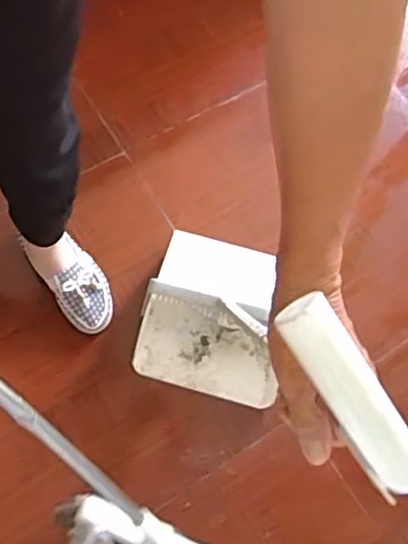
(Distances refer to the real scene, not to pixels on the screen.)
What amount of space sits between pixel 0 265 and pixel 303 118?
0.894m

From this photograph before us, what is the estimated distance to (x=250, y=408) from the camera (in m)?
1.035

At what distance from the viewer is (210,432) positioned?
1.036 meters

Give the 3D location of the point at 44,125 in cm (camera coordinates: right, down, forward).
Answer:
(-18.5, -17.1, 67.1)

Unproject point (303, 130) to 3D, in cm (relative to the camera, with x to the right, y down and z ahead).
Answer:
(5.8, -8.4, 35.2)

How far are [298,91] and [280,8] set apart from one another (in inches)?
1.82

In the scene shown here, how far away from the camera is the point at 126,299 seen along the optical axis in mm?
1092

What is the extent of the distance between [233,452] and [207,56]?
0.901m

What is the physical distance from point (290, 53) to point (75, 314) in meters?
0.773

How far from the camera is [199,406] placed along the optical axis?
3.450 feet

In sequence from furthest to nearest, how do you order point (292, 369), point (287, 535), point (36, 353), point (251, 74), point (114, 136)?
1. point (251, 74)
2. point (114, 136)
3. point (36, 353)
4. point (287, 535)
5. point (292, 369)

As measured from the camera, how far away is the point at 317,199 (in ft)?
1.211

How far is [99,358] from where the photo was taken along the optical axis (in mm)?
1081

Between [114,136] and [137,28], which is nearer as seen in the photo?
[114,136]

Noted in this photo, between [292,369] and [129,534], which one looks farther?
[129,534]

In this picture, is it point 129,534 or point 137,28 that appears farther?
point 137,28

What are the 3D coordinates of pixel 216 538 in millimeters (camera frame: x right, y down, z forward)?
(18, 427, 986)

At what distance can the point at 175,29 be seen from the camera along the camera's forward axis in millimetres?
1462

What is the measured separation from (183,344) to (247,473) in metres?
0.236

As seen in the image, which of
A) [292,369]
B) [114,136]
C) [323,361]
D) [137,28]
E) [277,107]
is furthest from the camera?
[137,28]

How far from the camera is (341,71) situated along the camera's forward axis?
0.324m

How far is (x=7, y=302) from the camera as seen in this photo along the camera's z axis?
110.6 cm

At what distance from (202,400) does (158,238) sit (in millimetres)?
310
